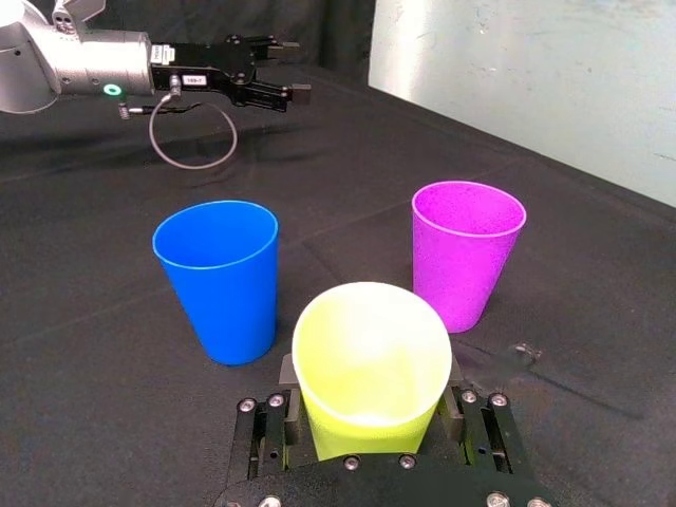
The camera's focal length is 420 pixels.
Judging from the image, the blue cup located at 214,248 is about 0.092 m long.
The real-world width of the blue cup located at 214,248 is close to 0.054 m.
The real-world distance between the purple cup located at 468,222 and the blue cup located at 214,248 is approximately 0.162 m.
